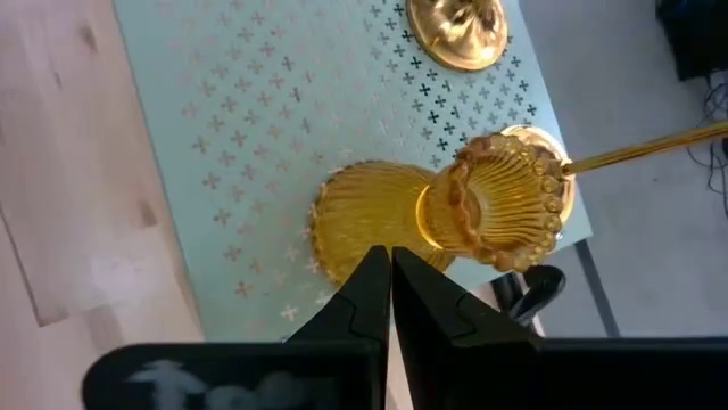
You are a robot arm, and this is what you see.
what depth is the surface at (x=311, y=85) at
Roughly 0.18m.

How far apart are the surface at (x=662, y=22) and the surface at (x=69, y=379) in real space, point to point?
Roughly 2.95m.

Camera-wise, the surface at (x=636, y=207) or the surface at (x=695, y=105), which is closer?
The surface at (x=636, y=207).

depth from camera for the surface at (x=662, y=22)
Roughly 2.13m.

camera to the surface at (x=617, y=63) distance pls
Roughly 1.92m.

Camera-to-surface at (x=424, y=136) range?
Roughly 0.20m.

